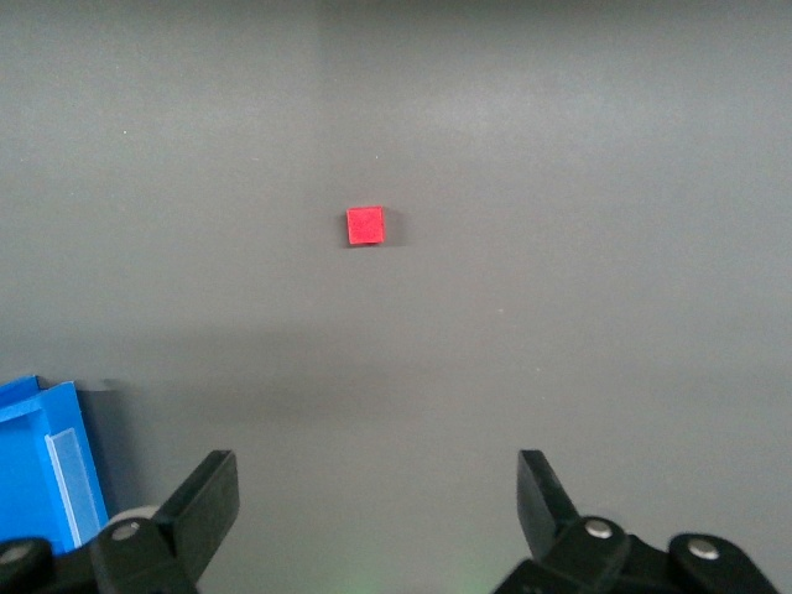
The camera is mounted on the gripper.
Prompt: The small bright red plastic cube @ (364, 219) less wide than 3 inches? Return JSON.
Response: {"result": true}

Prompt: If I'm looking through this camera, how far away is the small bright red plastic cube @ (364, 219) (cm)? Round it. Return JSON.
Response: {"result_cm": 52}

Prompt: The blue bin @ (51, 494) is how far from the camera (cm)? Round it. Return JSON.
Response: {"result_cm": 54}

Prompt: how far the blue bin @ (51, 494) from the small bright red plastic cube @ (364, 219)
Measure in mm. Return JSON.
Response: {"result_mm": 473}

